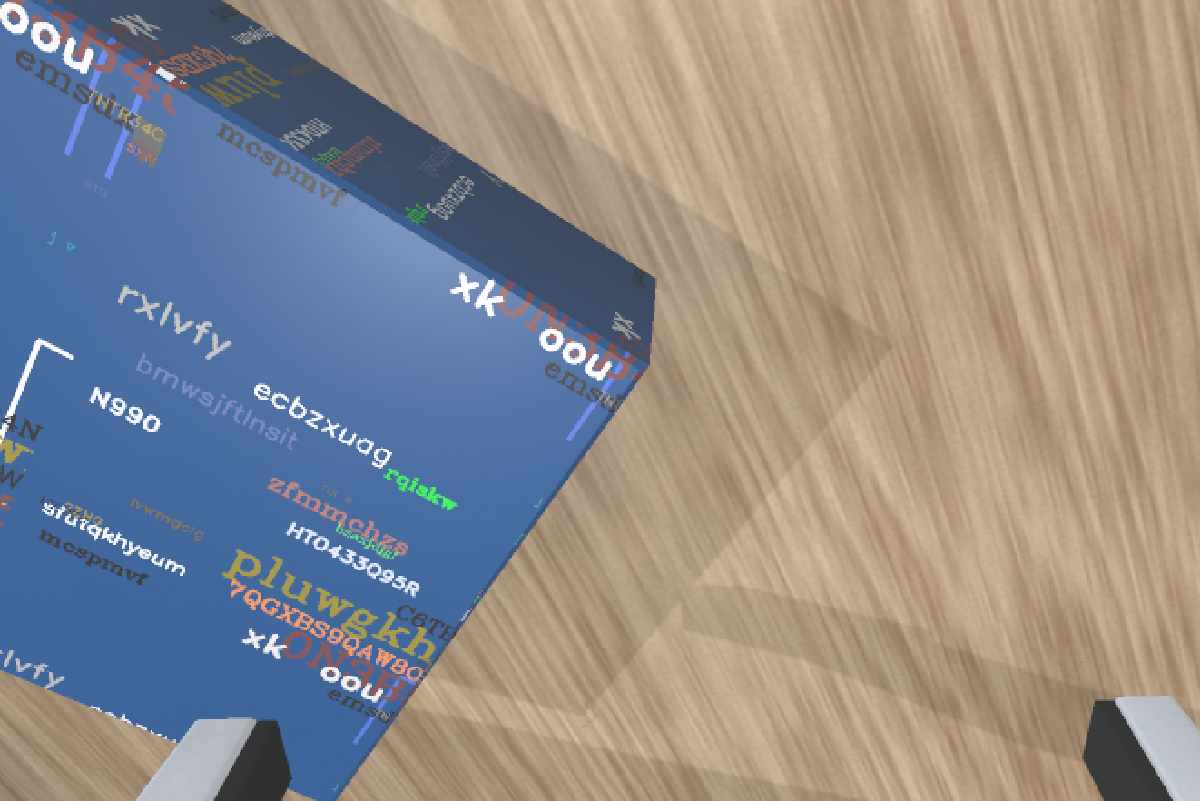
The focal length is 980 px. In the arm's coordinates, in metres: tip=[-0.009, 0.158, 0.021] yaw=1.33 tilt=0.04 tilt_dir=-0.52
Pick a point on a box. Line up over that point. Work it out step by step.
Box: at (238, 373)
Spot straight below the gripper: (689, 511)
Offset right in the image ≈ -0.052 m
Offset up in the image ≈ 0.041 m
Image right, in the arm's axes = (cos(yaw), sin(yaw)) = (cos(1.33), sin(1.33)) = (0.238, 0.971)
Image up, in the arm's axes = (-sin(yaw), cos(yaw)) = (-0.971, 0.238)
Move = offset right × image right + offset up × image up = -0.052 × (0.238, 0.971) + 0.041 × (-0.971, 0.238) = (-0.052, -0.041) m
Target = tip + move = (-0.009, 0.158) + (-0.052, -0.041) = (-0.061, 0.117) m
Distance to move = √((-0.052)² + (-0.041)²) = 0.066 m
Lined up already (within 0.02 m)? 0.066 ≥ 0.02, so no
